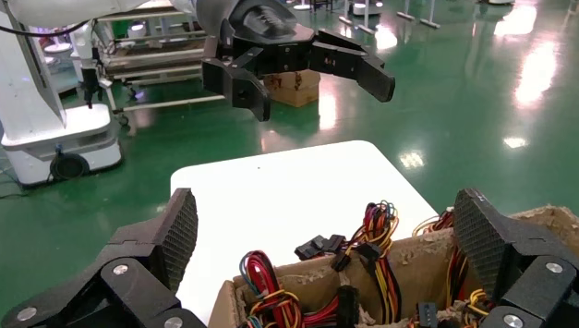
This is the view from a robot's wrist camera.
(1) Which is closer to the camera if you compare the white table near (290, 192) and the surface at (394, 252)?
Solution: The surface at (394, 252), I think.
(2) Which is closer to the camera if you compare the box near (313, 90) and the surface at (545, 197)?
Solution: The surface at (545, 197), I think.
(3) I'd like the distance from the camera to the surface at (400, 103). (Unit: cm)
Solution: Roughly 273.3 centimeters from the viewpoint.
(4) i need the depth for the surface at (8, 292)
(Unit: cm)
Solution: Roughly 134.9 centimeters.
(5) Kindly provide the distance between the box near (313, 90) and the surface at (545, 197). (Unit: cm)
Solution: Best guess: 164.1 centimeters.
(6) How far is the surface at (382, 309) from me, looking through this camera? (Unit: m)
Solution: Depth: 0.423 meters.
